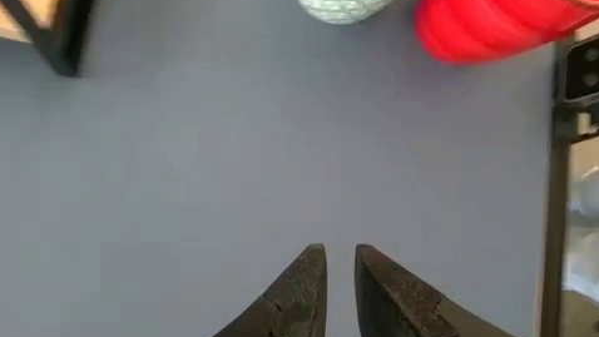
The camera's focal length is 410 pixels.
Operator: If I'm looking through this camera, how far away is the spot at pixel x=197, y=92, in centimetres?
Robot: Approx. 23.7 cm.
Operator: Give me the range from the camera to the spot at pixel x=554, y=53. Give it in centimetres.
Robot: Approx. 30.7 cm.
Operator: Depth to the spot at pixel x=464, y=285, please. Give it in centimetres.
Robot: Approx. 26.6 cm.
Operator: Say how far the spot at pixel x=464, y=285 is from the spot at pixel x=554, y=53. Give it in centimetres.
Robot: Approx. 18.9 cm.
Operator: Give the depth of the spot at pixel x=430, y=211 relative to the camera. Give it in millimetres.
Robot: Approx. 266 mm.
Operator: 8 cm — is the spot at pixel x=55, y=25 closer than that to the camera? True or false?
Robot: False.
